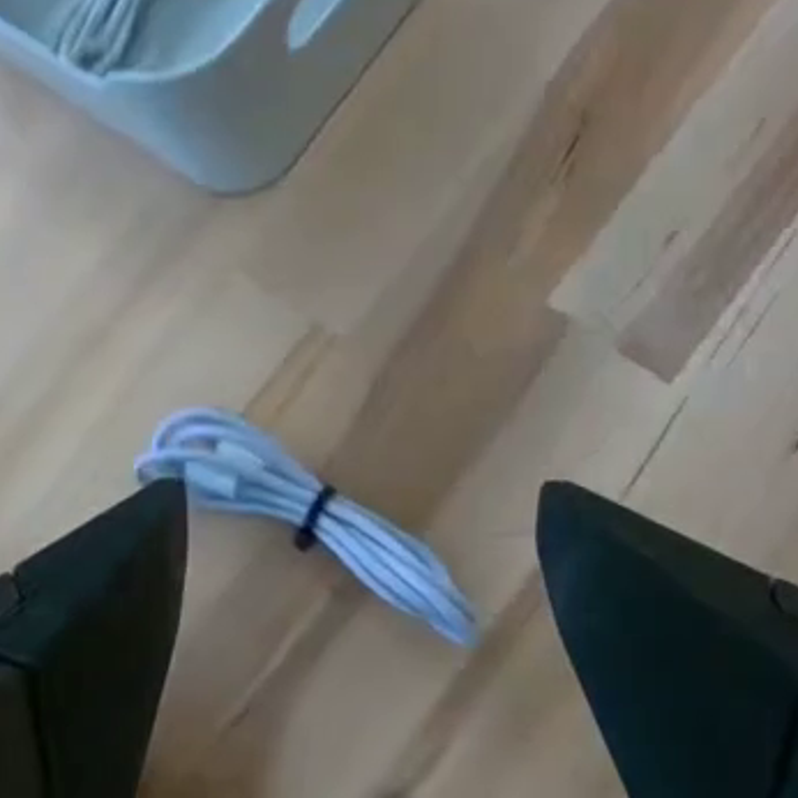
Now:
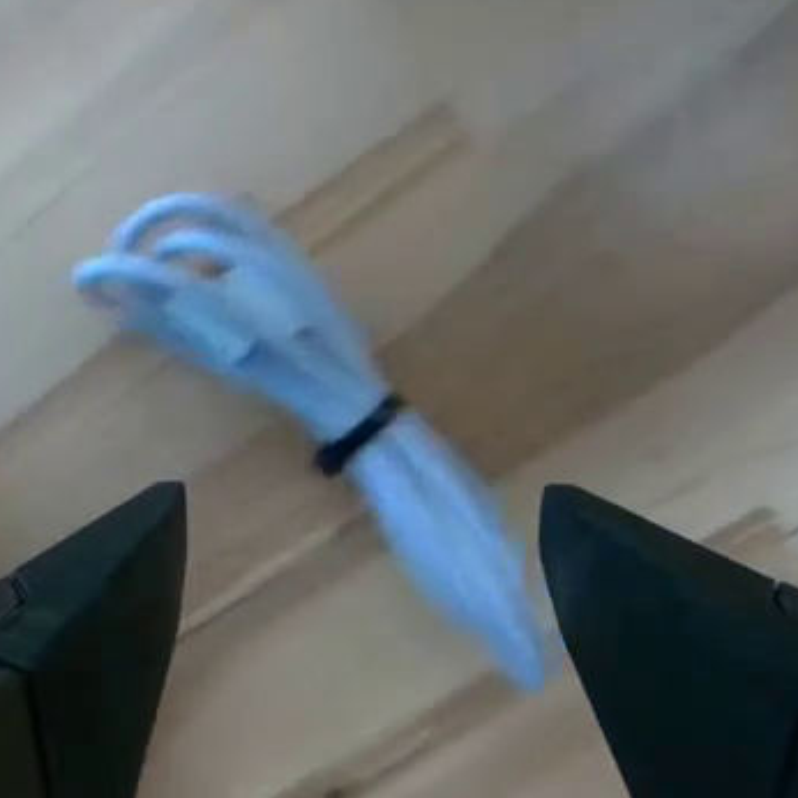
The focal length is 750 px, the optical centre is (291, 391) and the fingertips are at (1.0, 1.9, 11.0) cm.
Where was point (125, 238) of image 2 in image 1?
[157, 441]
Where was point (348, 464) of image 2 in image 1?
[314, 537]
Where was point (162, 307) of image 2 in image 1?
[183, 475]
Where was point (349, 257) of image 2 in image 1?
[288, 423]
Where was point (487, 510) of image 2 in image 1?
[417, 550]
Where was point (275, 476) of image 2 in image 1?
[281, 569]
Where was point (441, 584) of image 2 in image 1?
[405, 604]
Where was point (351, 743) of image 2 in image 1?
[390, 752]
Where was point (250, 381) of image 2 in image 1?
[245, 507]
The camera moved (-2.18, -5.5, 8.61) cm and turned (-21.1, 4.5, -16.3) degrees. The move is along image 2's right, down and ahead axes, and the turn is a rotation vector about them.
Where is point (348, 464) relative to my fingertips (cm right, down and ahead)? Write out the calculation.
In image 1: (314, 537)
Lens distortion: small
Without the rotation = (314, 537) rotated by (21.1, -4.5, 16.3) degrees = (253, 253)
Disparity in y = 253 − 464 = -211 px
Pixels from centre = 253 − 391 = -138 px
Depth = (focal length × move down − pixels from centre × move ahead) / disparity = (750 × (-5.5) − (-138) × 8.61) / (-211) = (-4125 − (-1188.18)) / (-211) = -2936.82 / (-211) = 13.9 cm
Right of the camera = (x − centre x) × depth / focal length = (348 − 291) × 13.9 / 750 = 1.1 cm
Down from the camera = (y − centre y) × depth / focal length = (464 − 391) × 13.9 / 750 = 1.4 cm
From the fingertips = (right, down, depth) − fingertips = (1.1, 1.4, 13.9) − (1.0, 1.9, 11.0) = (0.1, -0.5, 2.9) cm
Would closing now pinch that exact spot? no
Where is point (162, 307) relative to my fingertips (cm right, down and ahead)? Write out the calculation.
In image 1: (183, 475)
Lens distortion: small
Without the rotation = (183, 475) rotated by (21.1, -4.5, 16.3) degrees = (138, 152)
Disparity in y = 152 − 307 = -155 px
Pixels from centre = 152 − 391 = -239 px
Depth = (focal length × move down − pixels from centre × move ahead) / disparity = (750 × (-5.5) − (-239) × 8.61) / (-155) = (-4125 − (-2057.79)) / (-155) = -2067.21 / (-155) = 13.3 cm
Right of the camera = (x − centre x) × depth / focal length = (162 − 291) × 13.3 / 750 = -2.3 cm
Down from the camera = (y − centre y) × depth / focal length = (307 − 391) × 13.3 / 750 = -1.5 cm
From the fingertips = (right, down, depth) − fingertips = (-2.3, -1.5, 13.3) − (1.0, 1.9, 11.0) = (-3.3, -3.4, 2.3) cm
Would closing now pinch that exact spot? no
